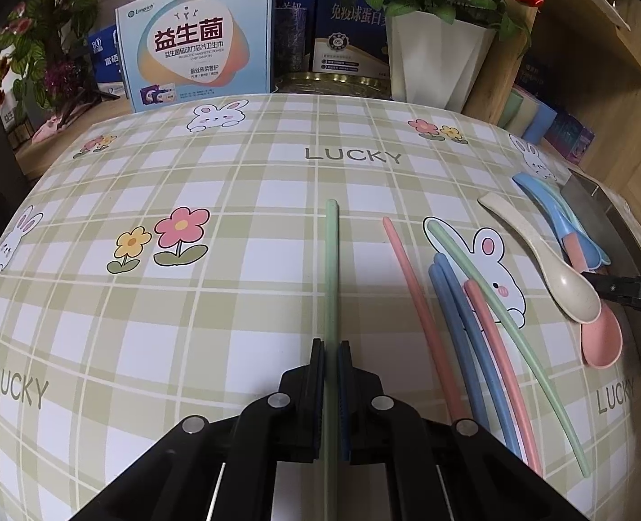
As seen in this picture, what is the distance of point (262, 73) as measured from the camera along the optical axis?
37.5 cm

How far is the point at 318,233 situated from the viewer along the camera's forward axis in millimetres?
176

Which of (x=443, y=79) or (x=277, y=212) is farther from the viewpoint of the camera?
(x=443, y=79)

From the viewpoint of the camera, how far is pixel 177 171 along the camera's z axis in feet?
0.701

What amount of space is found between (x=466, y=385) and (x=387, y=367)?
0.150 feet

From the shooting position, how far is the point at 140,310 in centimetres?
13.3

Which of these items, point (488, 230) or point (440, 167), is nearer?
point (488, 230)

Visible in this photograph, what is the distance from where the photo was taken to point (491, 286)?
16.0 cm

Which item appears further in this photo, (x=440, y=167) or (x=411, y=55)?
(x=411, y=55)

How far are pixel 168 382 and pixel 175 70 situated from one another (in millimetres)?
479

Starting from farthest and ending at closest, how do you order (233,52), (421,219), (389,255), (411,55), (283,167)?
(233,52), (411,55), (283,167), (421,219), (389,255)

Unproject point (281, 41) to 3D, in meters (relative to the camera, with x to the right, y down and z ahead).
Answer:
(-0.080, -0.434, 0.415)

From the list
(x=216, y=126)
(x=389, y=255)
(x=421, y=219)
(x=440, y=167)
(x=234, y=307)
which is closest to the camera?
(x=234, y=307)

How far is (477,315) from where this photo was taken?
14.5cm

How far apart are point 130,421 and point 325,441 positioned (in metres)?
0.097

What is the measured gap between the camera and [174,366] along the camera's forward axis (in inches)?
4.58

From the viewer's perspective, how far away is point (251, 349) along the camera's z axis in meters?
0.127

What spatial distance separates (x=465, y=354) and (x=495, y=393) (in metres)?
0.029

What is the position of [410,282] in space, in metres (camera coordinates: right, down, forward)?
(0.052, 0.013, 0.156)

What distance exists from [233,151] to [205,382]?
20.0 cm

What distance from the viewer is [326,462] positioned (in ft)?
0.314

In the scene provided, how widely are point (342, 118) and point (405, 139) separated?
0.077 m

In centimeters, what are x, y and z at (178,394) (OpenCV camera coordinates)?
(-6.8, 6.3, 10.8)
